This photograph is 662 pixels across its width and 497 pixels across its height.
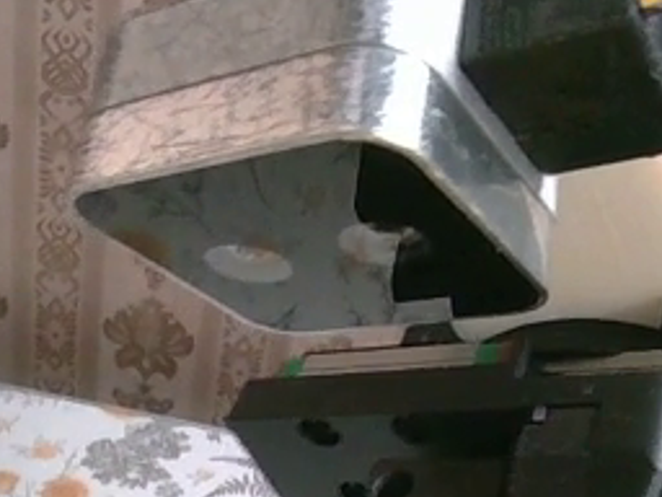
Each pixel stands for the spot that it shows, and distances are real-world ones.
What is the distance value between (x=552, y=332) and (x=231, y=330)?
603 mm

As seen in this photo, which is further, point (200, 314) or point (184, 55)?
point (200, 314)

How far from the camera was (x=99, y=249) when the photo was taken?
0.72 meters

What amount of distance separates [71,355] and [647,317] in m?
0.67

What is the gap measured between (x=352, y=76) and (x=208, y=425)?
67.9cm

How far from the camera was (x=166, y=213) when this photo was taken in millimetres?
105

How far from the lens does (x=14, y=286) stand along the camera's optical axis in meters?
0.74

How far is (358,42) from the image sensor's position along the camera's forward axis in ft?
0.30

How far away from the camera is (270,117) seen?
9.2 cm

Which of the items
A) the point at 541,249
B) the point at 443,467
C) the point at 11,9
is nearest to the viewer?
the point at 541,249

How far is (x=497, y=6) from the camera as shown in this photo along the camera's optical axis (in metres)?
0.10

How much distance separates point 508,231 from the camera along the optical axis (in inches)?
4.10

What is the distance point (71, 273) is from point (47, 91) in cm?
13.3

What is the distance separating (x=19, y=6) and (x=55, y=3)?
2.4 centimetres

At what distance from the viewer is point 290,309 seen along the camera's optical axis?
125mm

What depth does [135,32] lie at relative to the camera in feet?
0.36

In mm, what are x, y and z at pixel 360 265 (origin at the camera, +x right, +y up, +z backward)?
(3, -2, -114)

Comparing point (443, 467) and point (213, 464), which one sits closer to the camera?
point (443, 467)

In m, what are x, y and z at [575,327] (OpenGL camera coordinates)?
(0.035, -0.012, -0.145)

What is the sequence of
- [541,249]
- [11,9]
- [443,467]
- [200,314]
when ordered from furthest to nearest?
[200,314] > [11,9] > [443,467] > [541,249]

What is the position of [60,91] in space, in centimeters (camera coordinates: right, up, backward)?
(-17.5, 10.0, -67.0)

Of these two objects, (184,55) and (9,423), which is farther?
(9,423)

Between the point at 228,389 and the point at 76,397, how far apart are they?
122mm
